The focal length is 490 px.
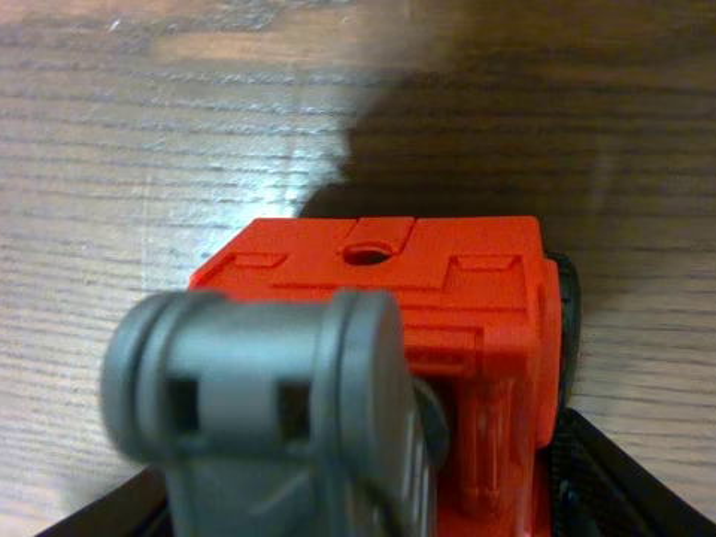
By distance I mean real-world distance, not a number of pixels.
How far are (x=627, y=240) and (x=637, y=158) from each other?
0.02 metres

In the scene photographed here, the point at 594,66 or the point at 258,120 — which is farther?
the point at 258,120

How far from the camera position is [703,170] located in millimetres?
86

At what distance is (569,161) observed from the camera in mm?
91

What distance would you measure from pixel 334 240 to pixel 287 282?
15 millimetres

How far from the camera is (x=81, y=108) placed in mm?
112

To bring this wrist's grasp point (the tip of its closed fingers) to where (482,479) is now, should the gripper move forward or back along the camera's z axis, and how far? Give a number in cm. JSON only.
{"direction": "back", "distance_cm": 3.2}

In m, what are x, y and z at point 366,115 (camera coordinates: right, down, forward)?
(0.002, -0.031, 0.097)

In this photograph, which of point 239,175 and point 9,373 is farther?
point 9,373

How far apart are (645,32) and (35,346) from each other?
17.4 cm

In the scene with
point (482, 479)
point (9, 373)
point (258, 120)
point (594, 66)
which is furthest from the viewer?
point (9, 373)

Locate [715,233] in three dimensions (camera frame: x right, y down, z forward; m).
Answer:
(0.071, -0.007, 0.090)

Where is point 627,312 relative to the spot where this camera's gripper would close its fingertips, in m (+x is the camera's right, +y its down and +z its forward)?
(0.051, -0.025, 0.007)

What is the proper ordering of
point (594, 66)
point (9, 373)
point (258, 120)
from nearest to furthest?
point (594, 66) < point (258, 120) < point (9, 373)

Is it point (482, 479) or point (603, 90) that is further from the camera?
point (603, 90)

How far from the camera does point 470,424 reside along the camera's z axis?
0.198 ft

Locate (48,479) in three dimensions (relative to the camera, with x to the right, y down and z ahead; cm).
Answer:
(-10.9, 7.5, 18.1)

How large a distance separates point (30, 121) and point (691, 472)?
18.1cm

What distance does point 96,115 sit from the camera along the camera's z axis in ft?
0.37

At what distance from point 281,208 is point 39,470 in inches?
5.68

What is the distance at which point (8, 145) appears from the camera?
122mm

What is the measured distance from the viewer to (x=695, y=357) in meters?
0.10

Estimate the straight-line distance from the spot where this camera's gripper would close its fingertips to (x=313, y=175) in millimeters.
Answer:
58

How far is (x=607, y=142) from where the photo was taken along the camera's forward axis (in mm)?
88

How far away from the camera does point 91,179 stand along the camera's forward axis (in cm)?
12.0

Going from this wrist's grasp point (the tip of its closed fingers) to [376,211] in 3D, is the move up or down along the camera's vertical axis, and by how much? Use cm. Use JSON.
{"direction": "up", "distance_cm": 4.7}

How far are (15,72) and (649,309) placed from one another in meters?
0.15
